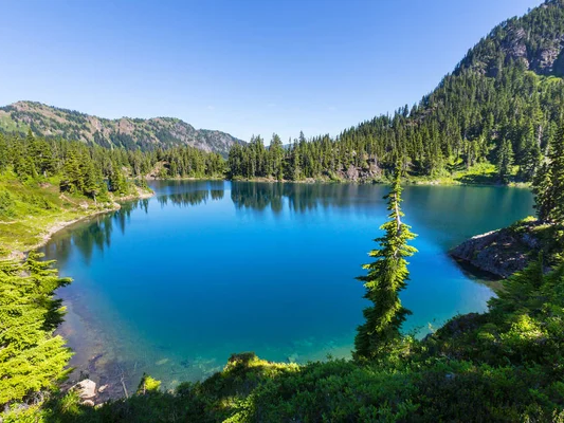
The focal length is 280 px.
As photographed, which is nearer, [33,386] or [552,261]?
[33,386]

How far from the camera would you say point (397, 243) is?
18.2 metres

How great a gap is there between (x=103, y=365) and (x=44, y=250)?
4134 cm

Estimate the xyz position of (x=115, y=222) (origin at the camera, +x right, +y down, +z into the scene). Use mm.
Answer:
(-45065, 3068, 77012)

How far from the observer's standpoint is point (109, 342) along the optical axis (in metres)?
27.1

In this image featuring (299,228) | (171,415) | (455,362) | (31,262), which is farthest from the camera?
(299,228)

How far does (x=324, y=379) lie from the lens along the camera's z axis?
953 centimetres

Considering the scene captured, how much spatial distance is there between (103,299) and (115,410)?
2928 centimetres

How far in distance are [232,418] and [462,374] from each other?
274 inches

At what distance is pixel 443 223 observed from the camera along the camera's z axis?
64.6m

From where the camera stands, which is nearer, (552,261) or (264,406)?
(264,406)

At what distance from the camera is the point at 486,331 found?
11.8 m

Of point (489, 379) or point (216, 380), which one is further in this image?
point (216, 380)

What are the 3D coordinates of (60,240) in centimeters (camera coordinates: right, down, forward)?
(-4598, 610, 5918)

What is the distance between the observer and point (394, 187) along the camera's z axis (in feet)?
62.7

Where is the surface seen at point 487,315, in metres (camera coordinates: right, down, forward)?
(12.05, 6.11, 16.13)

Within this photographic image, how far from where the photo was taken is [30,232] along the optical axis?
193 feet

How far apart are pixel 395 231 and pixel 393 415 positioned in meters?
13.4

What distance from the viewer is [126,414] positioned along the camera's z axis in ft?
36.3

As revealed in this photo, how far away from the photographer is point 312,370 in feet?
38.4

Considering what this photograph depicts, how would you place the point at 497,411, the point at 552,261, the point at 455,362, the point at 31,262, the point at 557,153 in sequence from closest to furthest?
the point at 497,411
the point at 455,362
the point at 31,262
the point at 552,261
the point at 557,153

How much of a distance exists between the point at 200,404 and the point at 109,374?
15.8 m

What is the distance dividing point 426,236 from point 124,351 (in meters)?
53.8
